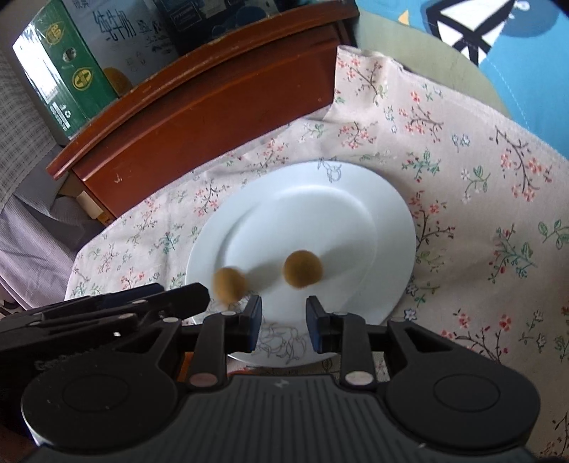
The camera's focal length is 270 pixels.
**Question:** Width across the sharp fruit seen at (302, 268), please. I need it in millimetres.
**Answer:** 31 millimetres

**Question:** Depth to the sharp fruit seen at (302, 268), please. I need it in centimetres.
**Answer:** 19.5 centimetres

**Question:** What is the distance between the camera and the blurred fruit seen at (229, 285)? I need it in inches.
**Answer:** 7.9 inches

